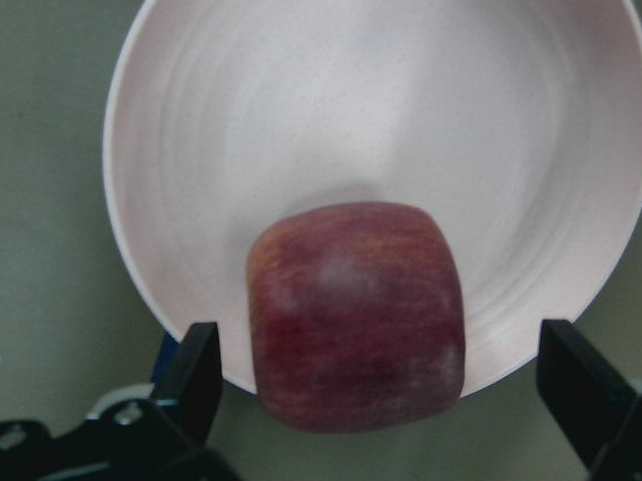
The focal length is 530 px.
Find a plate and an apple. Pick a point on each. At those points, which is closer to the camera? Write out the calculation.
Plate: pixel (461, 79), depth ≈ 20.3 cm
Apple: pixel (354, 286), depth ≈ 15.1 cm
Comparison: 15.1 < 20.3
Closer to the camera: apple
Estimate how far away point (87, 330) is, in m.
0.216
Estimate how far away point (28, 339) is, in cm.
21.4
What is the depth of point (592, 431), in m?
0.113
